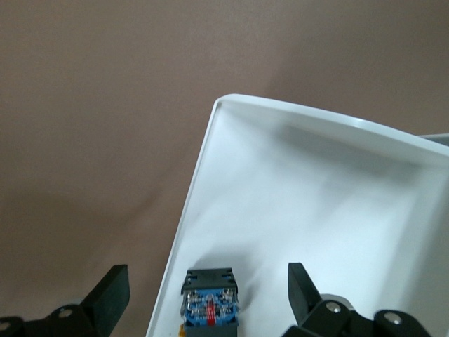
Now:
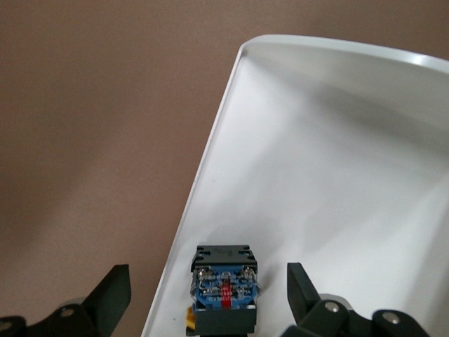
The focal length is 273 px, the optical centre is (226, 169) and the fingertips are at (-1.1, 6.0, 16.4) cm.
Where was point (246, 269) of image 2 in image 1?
[227, 291]
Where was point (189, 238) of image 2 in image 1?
[180, 262]
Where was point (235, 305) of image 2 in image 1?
[218, 322]
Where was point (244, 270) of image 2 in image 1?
[225, 292]
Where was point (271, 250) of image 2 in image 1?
[250, 272]
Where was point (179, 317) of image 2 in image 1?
[173, 333]
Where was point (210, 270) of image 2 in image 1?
[196, 293]
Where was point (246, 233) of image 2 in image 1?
[229, 257]
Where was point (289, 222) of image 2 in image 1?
[267, 246]
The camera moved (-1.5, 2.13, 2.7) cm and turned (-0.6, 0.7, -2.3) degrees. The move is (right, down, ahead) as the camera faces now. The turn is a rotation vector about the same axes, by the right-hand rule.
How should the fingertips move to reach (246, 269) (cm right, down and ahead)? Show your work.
Same point in image 1: (227, 291)
Lens distortion: small
Corrected for the turn = (227, 291) rotated by (0.6, -0.7, 2.3) degrees = (219, 287)
Shift in x = 219 - 246 = -27 px
Pixels from centre = 219 - 226 = -7 px
Depth = (focal length * move right - pixels from centre * move ahead) / shift = (273 * (-1.5) - (-7) * 2.7) / (-27) = (-409.5 - (-18.9)) / (-27) = -390.6 / (-27) = 14.5 cm
Right of the camera = (x - centre x) * depth / focal length = (246 - 226) * 14.5 / 273 = 1.1 cm
Down from the camera = (y - centre y) * depth / focal length = (269 - 169) * 14.5 / 273 = 5.3 cm
Offset = (right, down, depth) - fingertips = (1.1, 5.3, 14.5) - (-1.1, 6.0, 16.4) = (2.2, -0.7, -1.9) cm
Between the fingers? maybe
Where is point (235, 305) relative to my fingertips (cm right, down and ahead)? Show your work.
Same point in image 1: (218, 322)
Lens distortion: small
Corrected for the turn = (218, 322) rotated by (0.6, -0.7, 2.3) degrees = (209, 318)
Shift in x = 209 - 235 = -26 px
Pixels from centre = 209 - 226 = -17 px
Depth = (focal length * move right - pixels from centre * move ahead) / shift = (273 * (-1.5) - (-17) * 2.7) / (-26) = (-409.5 - (-45.9)) / (-26) = -363.6 / (-26) = 14.0 cm
Right of the camera = (x - centre x) * depth / focal length = (235 - 226) * 14.0 / 273 = 0.5 cm
Down from the camera = (y - centre y) * depth / focal length = (305 - 169) * 14.0 / 273 = 7.0 cm
Offset = (right, down, depth) - fingertips = (0.5, 7.0, 14.0) - (-1.1, 6.0, 16.4) = (1.6, 1.0, -2.4) cm
Between the fingers? yes
